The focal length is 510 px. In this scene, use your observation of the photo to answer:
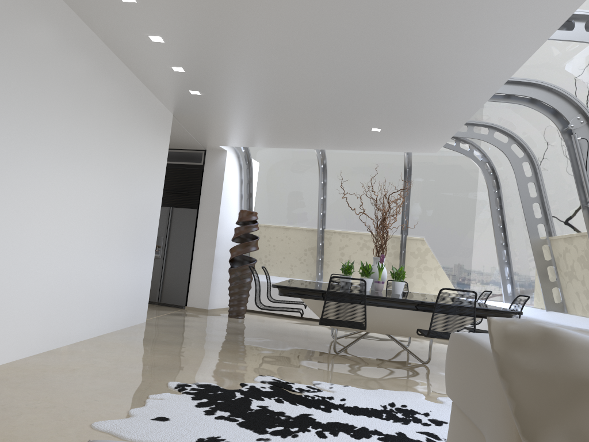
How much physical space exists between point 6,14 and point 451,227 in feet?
24.5

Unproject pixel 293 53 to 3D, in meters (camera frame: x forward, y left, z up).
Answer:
(4.69, 0.01, 1.54)

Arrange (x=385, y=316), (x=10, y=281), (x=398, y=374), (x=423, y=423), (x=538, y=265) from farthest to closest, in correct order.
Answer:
(x=538, y=265) > (x=385, y=316) > (x=398, y=374) > (x=10, y=281) > (x=423, y=423)

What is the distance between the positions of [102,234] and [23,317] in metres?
1.43

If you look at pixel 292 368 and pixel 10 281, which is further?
pixel 292 368

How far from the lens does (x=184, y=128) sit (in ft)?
26.0

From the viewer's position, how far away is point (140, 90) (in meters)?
5.93

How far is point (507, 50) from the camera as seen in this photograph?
4.19 m

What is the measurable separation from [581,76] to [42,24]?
4968mm

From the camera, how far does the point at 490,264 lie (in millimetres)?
8939

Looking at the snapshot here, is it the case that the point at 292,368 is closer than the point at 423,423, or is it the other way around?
the point at 423,423

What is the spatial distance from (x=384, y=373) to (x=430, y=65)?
9.78ft

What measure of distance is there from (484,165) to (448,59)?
437cm

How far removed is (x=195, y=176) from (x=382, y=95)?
15.5 ft

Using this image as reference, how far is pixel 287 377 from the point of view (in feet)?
14.6

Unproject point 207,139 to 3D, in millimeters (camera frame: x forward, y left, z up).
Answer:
(8490, 1450, 1355)

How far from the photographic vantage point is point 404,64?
4.67 metres

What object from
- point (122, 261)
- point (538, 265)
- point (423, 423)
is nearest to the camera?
point (423, 423)

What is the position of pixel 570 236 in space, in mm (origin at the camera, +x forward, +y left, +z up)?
(6376, -3455, -191)

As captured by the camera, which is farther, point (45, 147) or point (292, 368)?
point (292, 368)

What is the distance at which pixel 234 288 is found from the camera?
851 centimetres

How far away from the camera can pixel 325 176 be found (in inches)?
377

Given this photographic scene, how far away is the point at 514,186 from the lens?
8.02 m
